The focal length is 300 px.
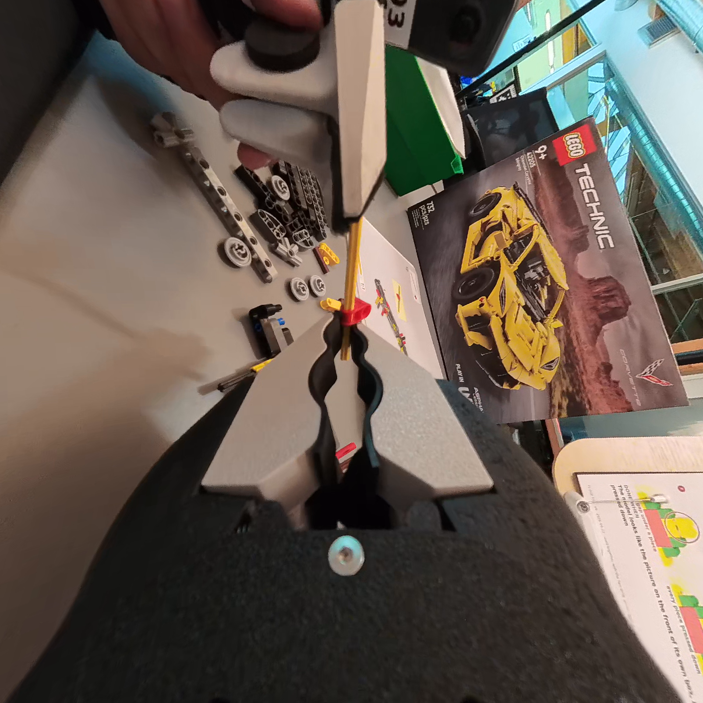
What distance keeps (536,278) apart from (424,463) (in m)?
0.444

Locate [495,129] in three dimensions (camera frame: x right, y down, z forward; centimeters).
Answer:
(64.9, -100.6, 134.1)

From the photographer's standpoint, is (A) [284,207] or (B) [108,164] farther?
(A) [284,207]

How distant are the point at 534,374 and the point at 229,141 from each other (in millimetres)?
443

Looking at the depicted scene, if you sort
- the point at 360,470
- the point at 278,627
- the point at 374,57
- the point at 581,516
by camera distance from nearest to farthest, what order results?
the point at 278,627, the point at 374,57, the point at 360,470, the point at 581,516

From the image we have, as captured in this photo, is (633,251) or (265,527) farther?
(633,251)

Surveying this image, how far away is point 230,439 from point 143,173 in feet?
0.510

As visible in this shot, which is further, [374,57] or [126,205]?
[126,205]

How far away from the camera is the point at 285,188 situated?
23.7 centimetres

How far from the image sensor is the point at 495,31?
157mm

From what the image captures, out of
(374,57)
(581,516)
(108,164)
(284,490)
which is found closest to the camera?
(284,490)

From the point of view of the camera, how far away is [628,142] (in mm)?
4219

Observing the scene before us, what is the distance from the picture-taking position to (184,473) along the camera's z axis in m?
0.067

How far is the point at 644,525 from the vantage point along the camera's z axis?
330 millimetres

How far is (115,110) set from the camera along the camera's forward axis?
0.145 metres

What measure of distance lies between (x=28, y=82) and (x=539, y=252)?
49.1 cm

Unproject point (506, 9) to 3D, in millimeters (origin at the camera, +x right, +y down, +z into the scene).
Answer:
(77, -172, 149)

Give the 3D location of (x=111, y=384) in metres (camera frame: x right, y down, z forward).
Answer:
(-0.097, 0.013, 0.119)

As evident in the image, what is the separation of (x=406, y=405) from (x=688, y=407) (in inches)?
164.46

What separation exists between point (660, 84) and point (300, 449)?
611.7 cm

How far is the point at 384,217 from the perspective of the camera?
425 mm

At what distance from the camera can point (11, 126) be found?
10.3cm

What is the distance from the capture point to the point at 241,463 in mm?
69
